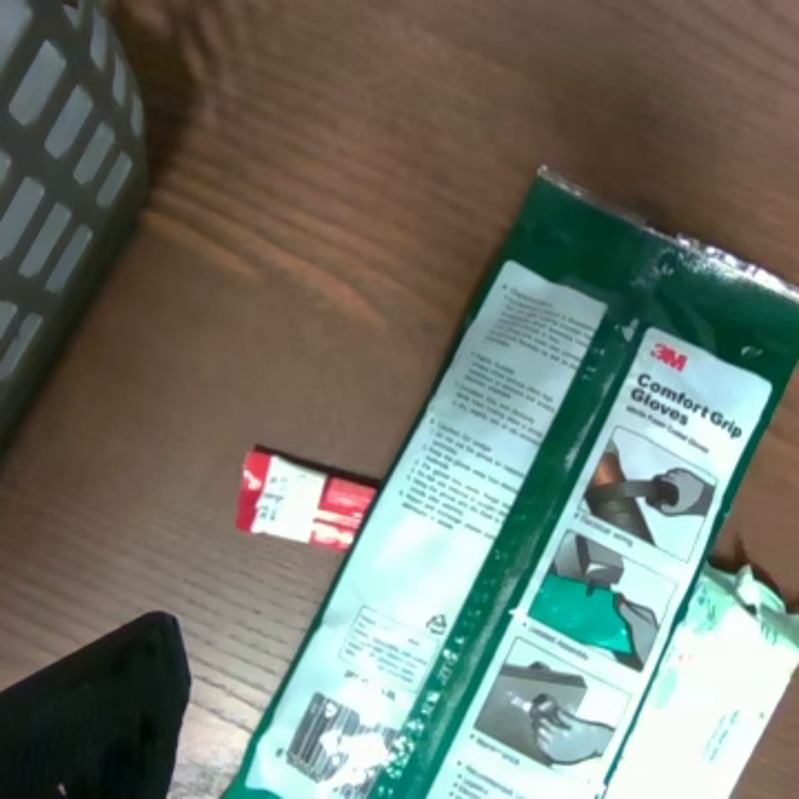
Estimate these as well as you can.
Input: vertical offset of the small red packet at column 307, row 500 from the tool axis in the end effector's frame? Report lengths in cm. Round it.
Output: Down: 10 centimeters
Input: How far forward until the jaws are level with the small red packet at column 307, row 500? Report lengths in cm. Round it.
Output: 19 centimeters
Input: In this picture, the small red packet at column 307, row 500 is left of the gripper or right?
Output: Left
